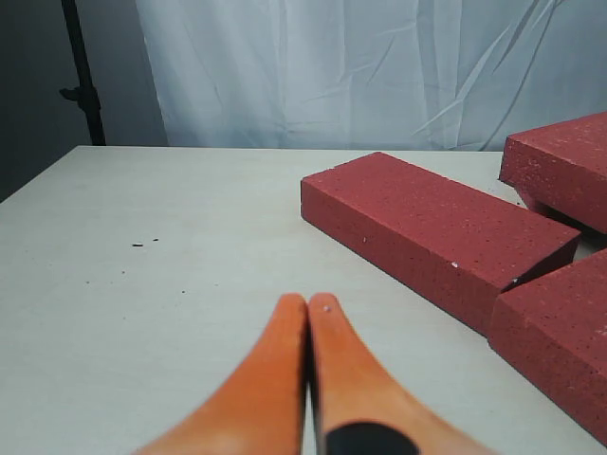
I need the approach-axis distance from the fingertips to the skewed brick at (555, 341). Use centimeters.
15.0 cm

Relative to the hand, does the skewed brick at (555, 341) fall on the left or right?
right

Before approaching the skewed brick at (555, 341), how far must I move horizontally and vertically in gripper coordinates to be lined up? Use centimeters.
right 15.9 cm; down 11.4 cm

